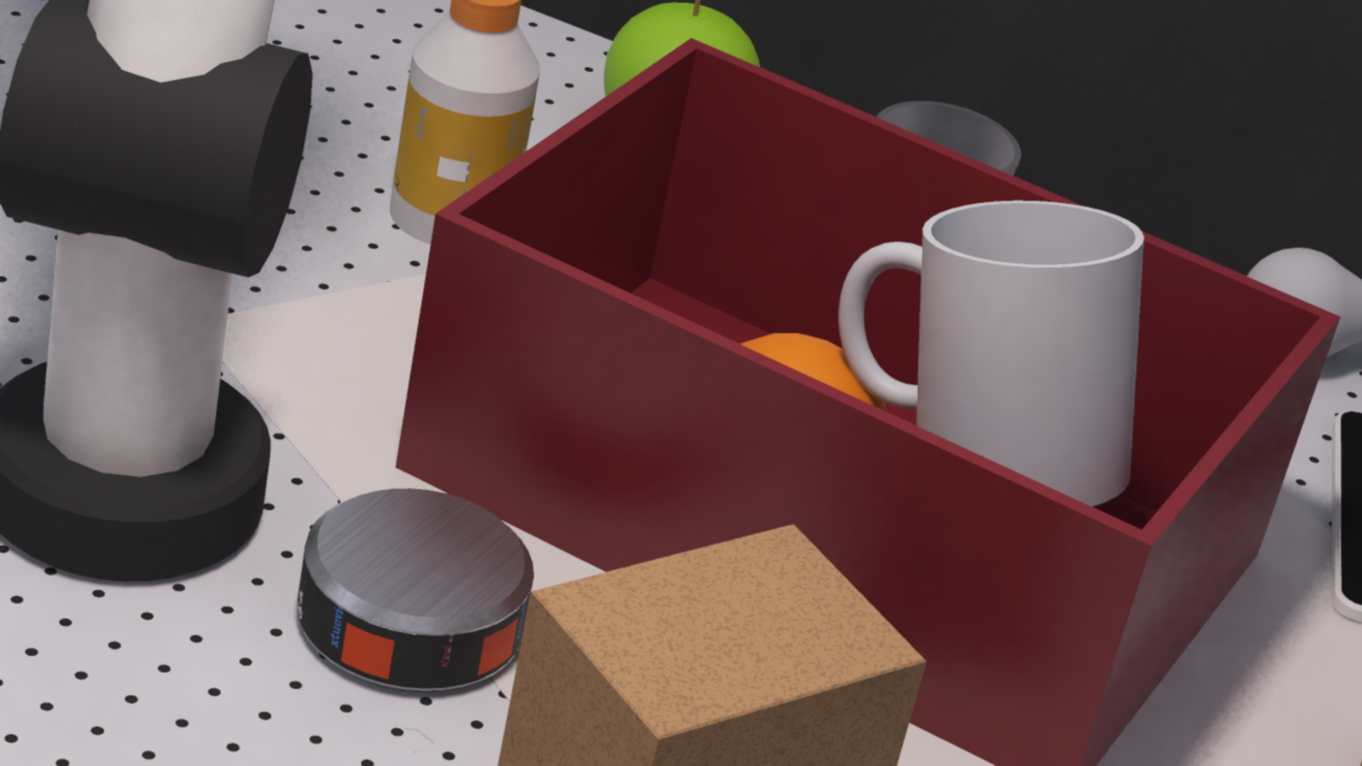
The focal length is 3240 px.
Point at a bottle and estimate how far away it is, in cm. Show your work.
Pixel: (462, 109)
Endpoints: (404, 111), (529, 130)
Span in pixels = sqrt((529 - 404)^2 + (130 - 111)^2) = 126 px
Actual span: about 5.5 cm
Distance from the camera = focal length * actual span / span in pixels = 3240 * 5.5 / 126 = 141.4 cm
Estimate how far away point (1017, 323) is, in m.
1.178
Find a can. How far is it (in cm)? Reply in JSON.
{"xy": [414, 589], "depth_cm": 117.1}
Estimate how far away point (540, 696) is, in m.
1.098
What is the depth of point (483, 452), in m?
1.263
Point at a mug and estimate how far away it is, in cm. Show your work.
Pixel: (1019, 338)
Endpoints: (841, 340), (1136, 357)
Span in pixels = sqrt((1136 - 841)^2 + (357 - 340)^2) = 295 px
Actual span: about 11.8 cm
Distance from the camera = focal length * actual span / span in pixels = 3240 * 11.8 / 295 = 129.6 cm
